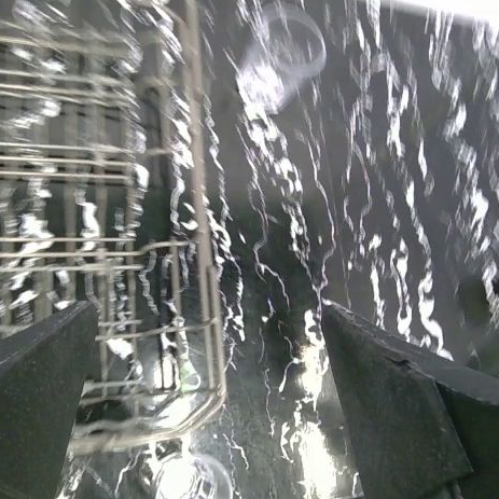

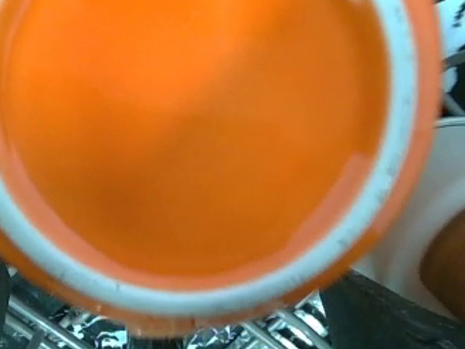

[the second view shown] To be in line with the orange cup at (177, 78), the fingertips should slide 0.3 cm to the right.
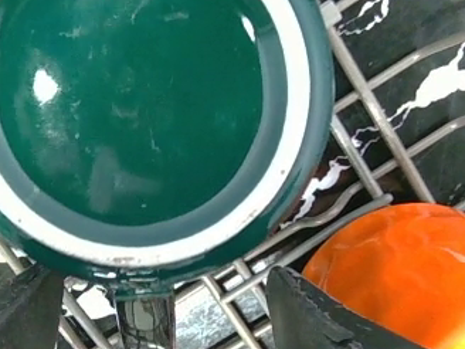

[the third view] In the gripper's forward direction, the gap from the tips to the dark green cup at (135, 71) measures 1.1 cm.
